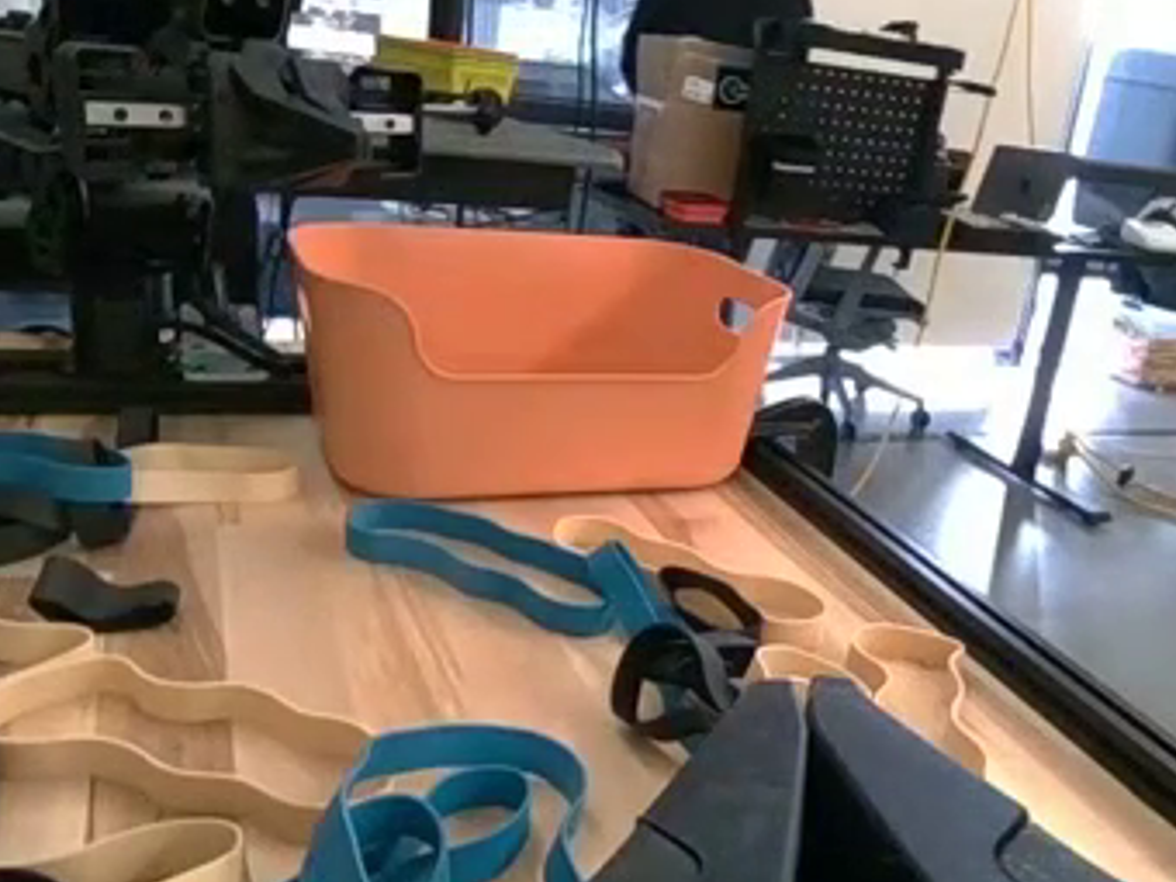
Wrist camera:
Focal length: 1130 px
teleop here, will the orange basket fit between the pads at 0.1 metres open? (yes/no) -> No
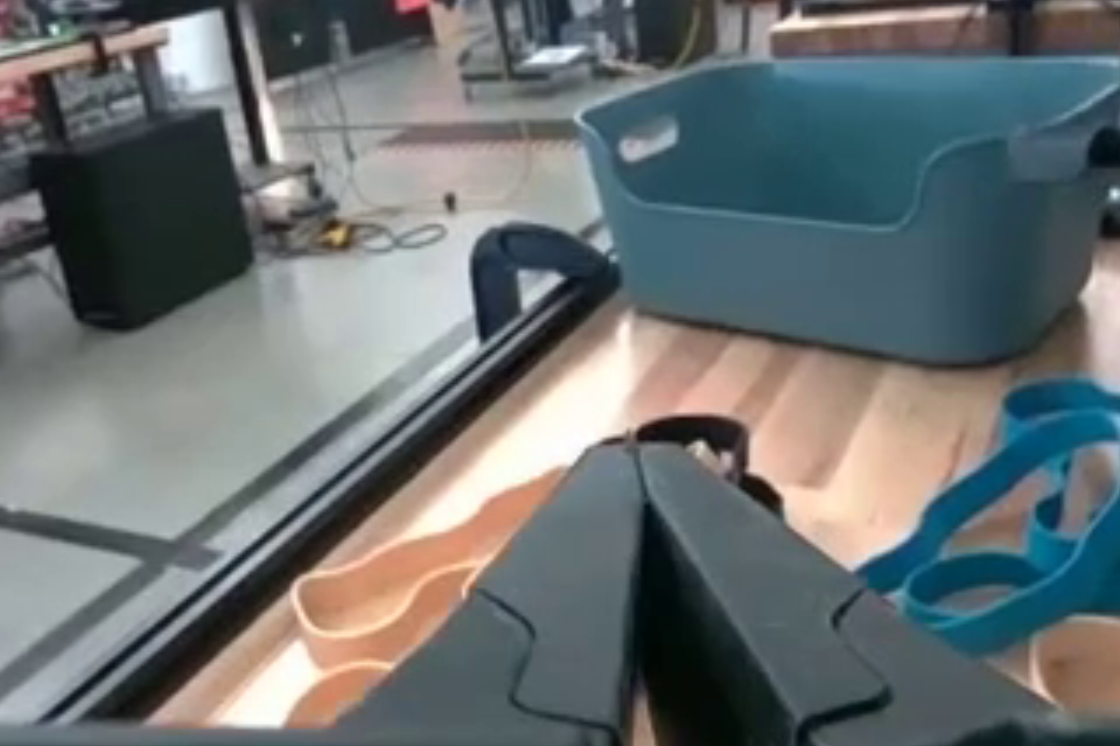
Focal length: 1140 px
teleop here, will the teal basket @ (932,271) fit between the pads at 0.48 metres open? (yes/no) -> Yes
